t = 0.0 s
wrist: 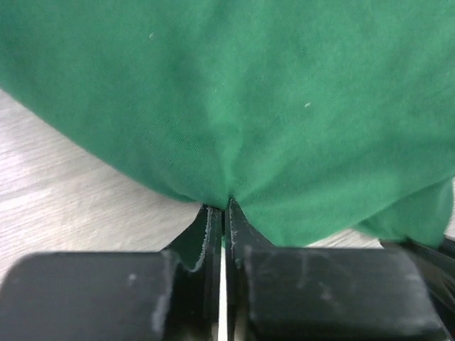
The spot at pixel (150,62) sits 12.2 cm from the camera.
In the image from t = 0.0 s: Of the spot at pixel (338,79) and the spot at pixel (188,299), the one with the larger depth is the spot at pixel (338,79).
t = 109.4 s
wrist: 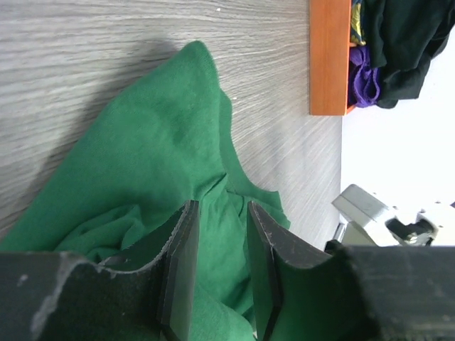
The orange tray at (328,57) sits 35.2 cm from the camera.
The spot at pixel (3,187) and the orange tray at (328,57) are 36.0 cm apart.
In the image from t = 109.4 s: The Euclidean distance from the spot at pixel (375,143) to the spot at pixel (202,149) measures 54.4 cm.
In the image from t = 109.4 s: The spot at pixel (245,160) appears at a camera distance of 25.0 cm.
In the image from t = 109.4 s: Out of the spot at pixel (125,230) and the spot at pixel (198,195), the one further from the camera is the spot at pixel (198,195).
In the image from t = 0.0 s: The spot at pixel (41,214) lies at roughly 12.9 cm from the camera.
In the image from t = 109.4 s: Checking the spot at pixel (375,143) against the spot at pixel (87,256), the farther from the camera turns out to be the spot at pixel (375,143).
